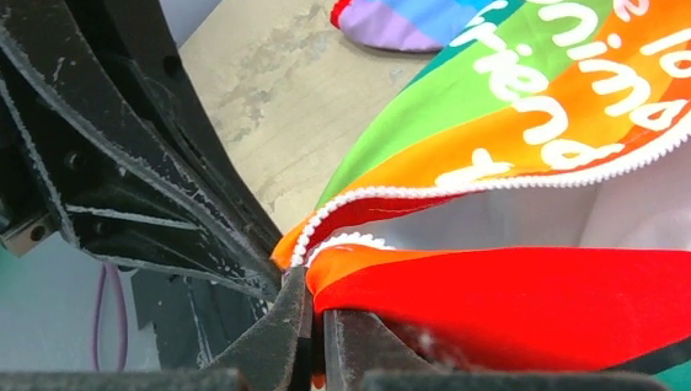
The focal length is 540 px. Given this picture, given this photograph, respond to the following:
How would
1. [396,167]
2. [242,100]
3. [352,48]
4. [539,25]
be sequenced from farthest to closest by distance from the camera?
[242,100]
[352,48]
[539,25]
[396,167]

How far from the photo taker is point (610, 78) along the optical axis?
23.9 centimetres

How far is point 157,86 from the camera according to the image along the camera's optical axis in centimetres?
16.6

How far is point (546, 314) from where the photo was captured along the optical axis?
0.386ft

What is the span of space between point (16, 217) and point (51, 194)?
19 mm

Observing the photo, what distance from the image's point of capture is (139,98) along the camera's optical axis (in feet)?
0.538

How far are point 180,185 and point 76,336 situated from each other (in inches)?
17.64

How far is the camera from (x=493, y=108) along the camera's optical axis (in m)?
0.227

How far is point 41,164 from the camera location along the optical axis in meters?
0.164

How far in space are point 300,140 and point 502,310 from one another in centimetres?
35.0

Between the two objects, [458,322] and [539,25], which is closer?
[458,322]

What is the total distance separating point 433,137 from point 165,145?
10.2cm

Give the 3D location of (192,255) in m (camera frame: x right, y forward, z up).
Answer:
(-0.054, 0.184, -0.021)

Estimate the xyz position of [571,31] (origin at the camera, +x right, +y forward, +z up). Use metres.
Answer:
(0.102, 0.250, 0.075)

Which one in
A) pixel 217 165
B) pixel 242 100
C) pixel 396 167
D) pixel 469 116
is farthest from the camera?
pixel 242 100

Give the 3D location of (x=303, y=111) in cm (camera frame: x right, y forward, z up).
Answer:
(-3.8, 46.7, 7.3)

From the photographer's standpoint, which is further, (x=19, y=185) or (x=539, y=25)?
(x=539, y=25)

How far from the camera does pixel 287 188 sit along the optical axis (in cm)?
43.3

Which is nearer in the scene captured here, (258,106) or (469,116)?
(469,116)

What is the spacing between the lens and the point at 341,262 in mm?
121

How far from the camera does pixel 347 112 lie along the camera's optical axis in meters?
0.430

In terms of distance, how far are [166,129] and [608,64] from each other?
191 millimetres

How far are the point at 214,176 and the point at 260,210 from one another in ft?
0.061
